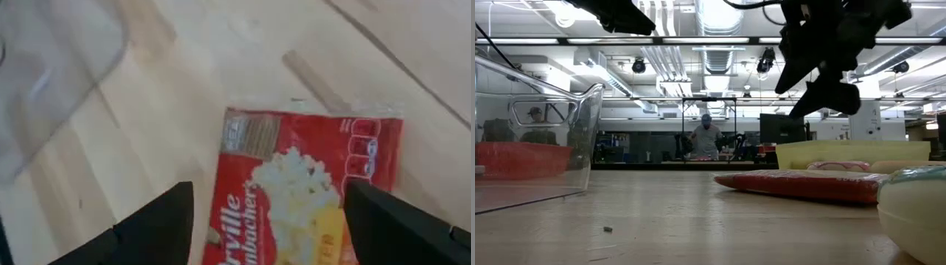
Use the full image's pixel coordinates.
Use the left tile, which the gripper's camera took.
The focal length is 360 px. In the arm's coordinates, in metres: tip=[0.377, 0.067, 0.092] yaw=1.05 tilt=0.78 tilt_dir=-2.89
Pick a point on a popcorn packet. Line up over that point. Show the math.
Popcorn packet: at (303, 233)
Where the gripper would land: (370, 202)
Gap right in the picture ~ -0.030 m
Gap up in the picture ~ -0.016 m
Picture right, in the arm's axes = (cos(yaw), sin(yaw)) = (cos(1.05), sin(1.05)) = (0.498, 0.867)
Picture up, in the arm's axes = (-sin(yaw), cos(yaw)) = (-0.867, 0.498)
Move = gap right * picture right + gap up * picture up = -0.030 * (0.498, 0.867) + (-0.016) * (-0.867, 0.498) = (-0.001, -0.034) m
Goal = tip + move = (0.377, 0.067) + (-0.001, -0.034) = (0.376, 0.033) m
Distance to move = sqrt((-0.001)**2 + (-0.034)**2) = 0.034 m
Lined up to begin with (within 0.02 m)? 0.034 >= 0.02, so no
